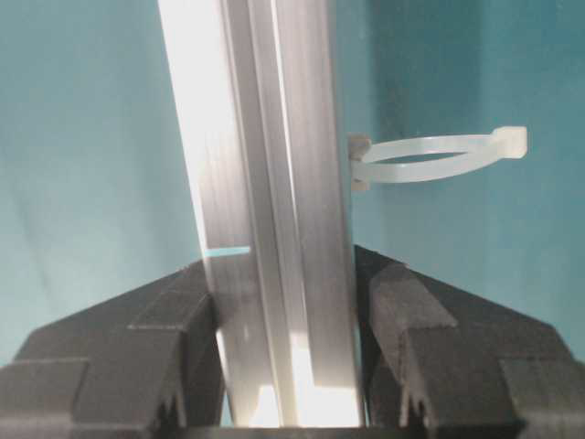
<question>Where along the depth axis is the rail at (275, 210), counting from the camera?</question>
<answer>Approx. 11.0 centimetres</answer>
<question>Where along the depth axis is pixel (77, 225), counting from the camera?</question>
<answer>Approx. 32.5 centimetres</answer>
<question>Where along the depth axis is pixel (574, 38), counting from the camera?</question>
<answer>Approx. 28.7 centimetres</answer>
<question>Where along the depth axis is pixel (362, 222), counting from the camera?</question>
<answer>Approx. 32.8 centimetres</answer>
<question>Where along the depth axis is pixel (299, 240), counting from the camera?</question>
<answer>Approx. 11.1 centimetres</answer>
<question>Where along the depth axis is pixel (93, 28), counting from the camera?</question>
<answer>Approx. 28.8 centimetres</answer>
